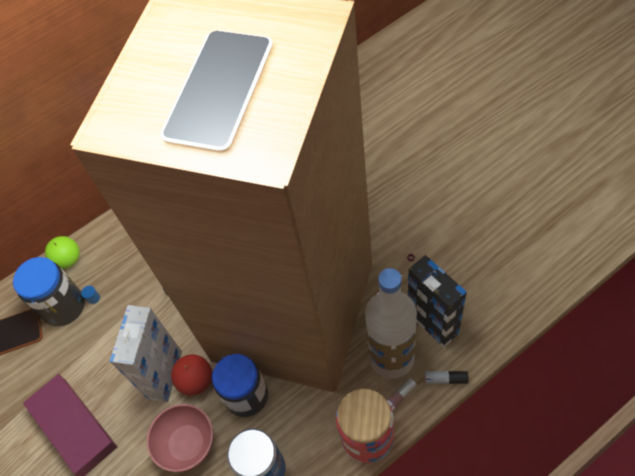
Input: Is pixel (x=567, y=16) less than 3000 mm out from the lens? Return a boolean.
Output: True
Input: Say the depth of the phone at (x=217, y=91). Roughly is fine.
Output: 729 mm
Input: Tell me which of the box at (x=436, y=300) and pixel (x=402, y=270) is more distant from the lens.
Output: Pixel (x=402, y=270)
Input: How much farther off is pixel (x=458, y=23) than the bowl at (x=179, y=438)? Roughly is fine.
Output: 407 mm
